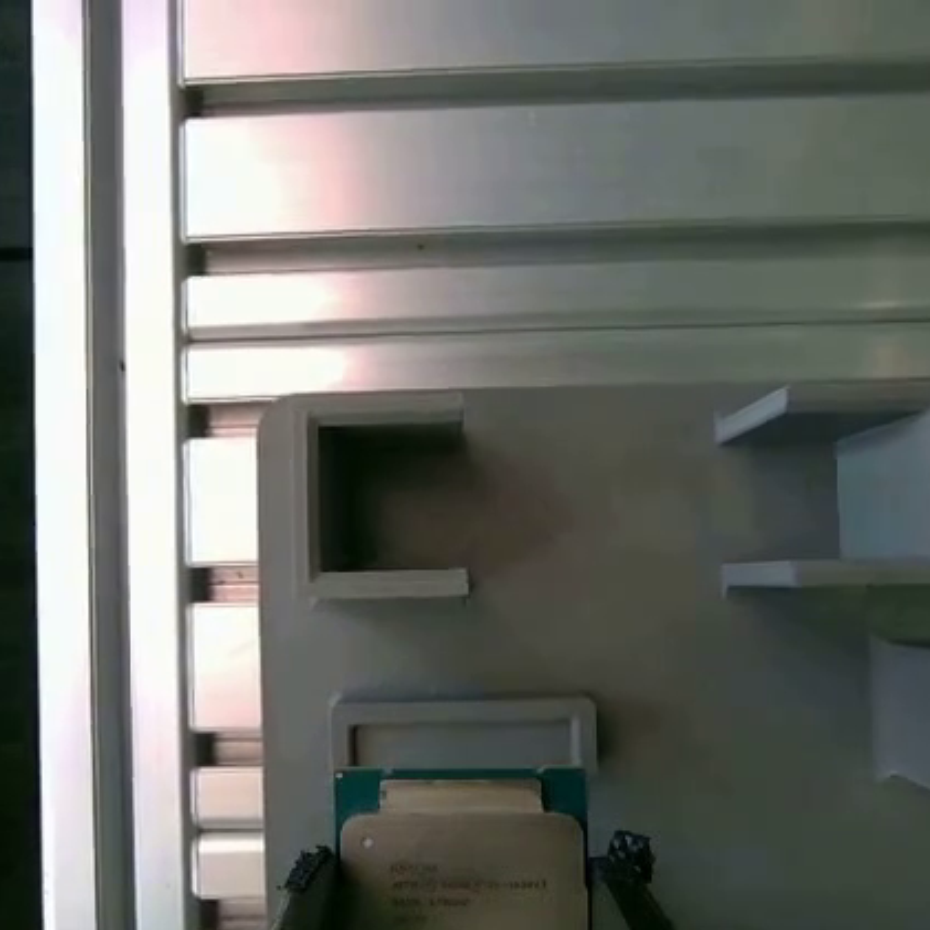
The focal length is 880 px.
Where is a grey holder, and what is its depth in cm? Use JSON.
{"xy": [882, 498], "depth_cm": 18.3}
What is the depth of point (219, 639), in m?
0.212
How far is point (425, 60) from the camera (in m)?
0.214
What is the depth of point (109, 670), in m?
0.214
